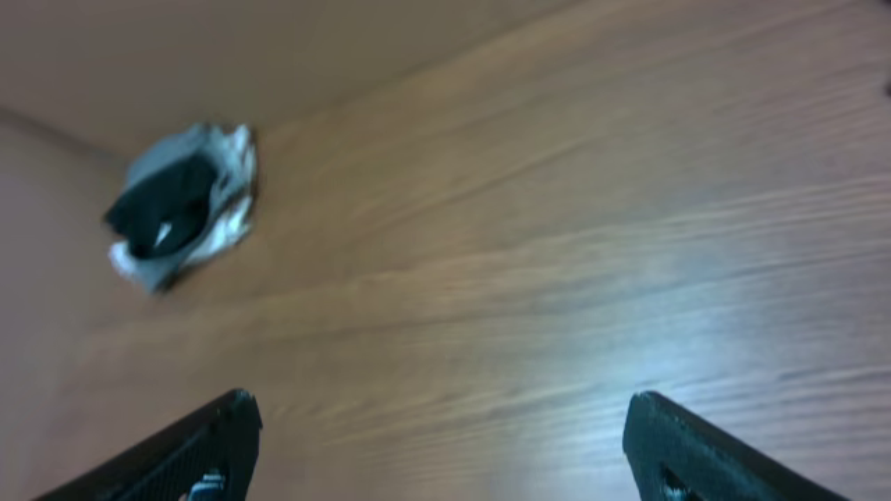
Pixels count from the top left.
the black fabric how wide
Answer in inches. A rough figure will do.
Answer:
It measures about 7 in.
